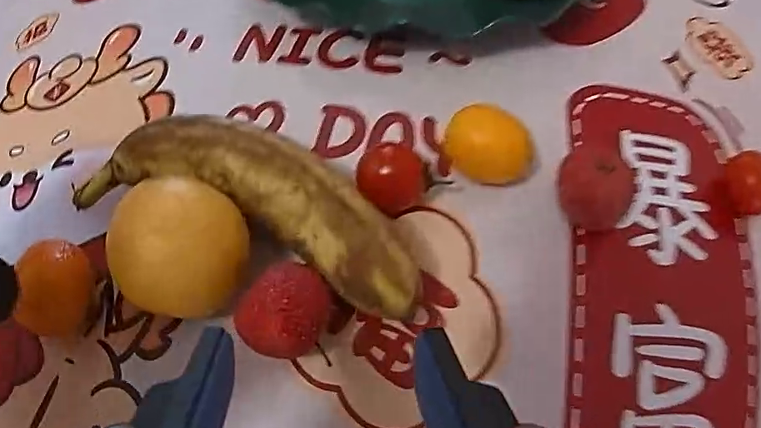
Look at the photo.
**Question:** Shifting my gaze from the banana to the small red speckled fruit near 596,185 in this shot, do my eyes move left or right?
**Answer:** Right

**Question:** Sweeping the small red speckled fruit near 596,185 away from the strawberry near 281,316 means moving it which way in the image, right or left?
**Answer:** Right

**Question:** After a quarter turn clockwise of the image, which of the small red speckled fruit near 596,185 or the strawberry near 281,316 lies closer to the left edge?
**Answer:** The strawberry

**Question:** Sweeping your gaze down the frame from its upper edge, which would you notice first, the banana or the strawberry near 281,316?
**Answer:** The banana

